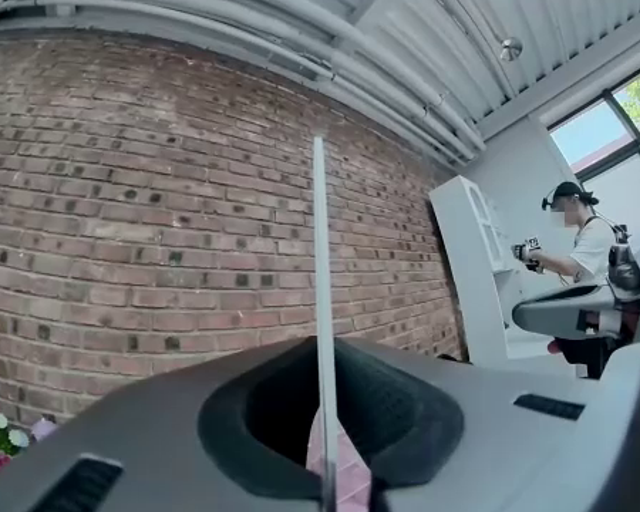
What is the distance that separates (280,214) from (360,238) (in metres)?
0.384

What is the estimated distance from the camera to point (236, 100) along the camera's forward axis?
2.599 feet

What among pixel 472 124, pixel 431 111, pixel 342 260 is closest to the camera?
pixel 342 260

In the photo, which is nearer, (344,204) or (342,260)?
(342,260)

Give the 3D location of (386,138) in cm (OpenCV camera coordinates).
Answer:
(49.4, -87.3, 141.6)

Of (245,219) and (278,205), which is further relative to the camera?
(278,205)

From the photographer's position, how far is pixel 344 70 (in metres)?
0.984

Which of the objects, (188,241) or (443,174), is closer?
(188,241)

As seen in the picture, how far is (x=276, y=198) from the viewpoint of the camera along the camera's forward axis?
779 mm

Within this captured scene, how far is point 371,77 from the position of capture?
1.029 m

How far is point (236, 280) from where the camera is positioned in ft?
2.070

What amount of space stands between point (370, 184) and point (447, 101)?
1.487 metres

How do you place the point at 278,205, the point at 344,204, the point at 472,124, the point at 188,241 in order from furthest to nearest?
the point at 472,124
the point at 344,204
the point at 278,205
the point at 188,241

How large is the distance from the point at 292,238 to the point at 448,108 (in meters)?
1.594

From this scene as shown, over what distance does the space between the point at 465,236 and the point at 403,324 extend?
697mm

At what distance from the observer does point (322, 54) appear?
2.896 feet

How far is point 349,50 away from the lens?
37.38 inches

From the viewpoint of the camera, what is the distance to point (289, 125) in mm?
919

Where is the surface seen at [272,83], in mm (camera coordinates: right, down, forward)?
(-272, -937, 945)

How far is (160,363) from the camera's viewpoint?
0.462 m

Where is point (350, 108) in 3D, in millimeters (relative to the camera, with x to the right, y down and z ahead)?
(209, -1026, 1285)

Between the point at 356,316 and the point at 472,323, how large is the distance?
82.9 centimetres

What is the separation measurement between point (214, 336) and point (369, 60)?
1714mm
